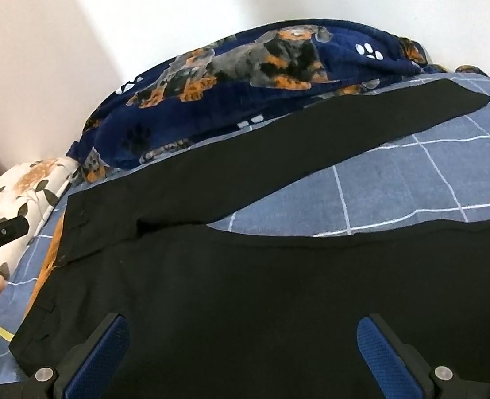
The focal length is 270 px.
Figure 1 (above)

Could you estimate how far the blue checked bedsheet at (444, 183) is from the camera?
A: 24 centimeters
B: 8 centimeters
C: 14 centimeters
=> A
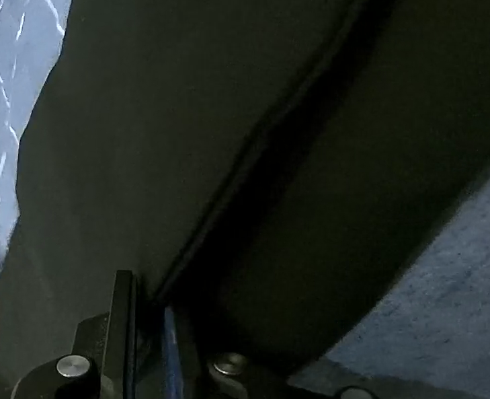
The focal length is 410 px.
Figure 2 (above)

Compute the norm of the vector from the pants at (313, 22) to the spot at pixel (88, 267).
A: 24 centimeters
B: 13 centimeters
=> B
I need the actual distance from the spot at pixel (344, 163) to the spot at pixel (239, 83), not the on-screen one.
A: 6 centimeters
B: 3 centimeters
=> B
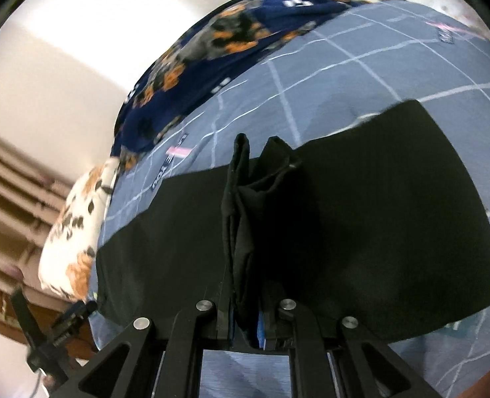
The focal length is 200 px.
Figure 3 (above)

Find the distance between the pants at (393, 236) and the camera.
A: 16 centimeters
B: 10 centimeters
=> B
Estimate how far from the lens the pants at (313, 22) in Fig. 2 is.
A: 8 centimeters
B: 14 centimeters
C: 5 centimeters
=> A
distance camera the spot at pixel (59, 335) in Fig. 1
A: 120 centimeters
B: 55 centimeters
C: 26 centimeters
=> C
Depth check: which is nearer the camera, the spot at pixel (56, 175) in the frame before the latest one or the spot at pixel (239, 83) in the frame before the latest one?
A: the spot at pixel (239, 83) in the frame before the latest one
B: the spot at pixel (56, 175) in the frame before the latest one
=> A
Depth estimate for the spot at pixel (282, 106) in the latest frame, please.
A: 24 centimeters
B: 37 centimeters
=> A
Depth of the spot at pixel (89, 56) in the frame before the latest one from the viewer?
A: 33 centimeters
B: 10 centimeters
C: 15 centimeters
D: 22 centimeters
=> C
